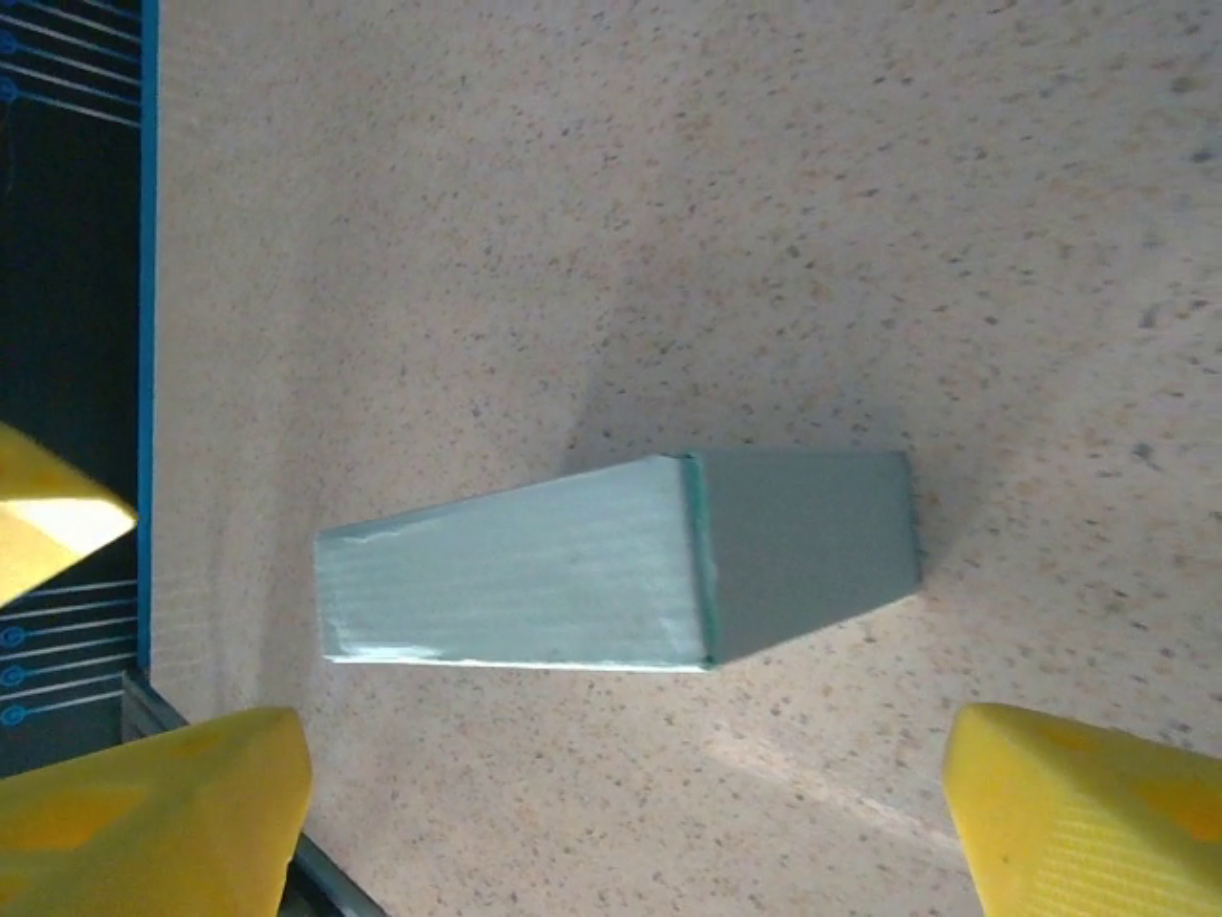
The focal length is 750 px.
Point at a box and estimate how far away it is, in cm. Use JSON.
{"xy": [611, 564], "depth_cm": 15.1}
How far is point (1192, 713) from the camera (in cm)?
17.1
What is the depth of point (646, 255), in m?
0.276
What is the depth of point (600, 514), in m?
0.153
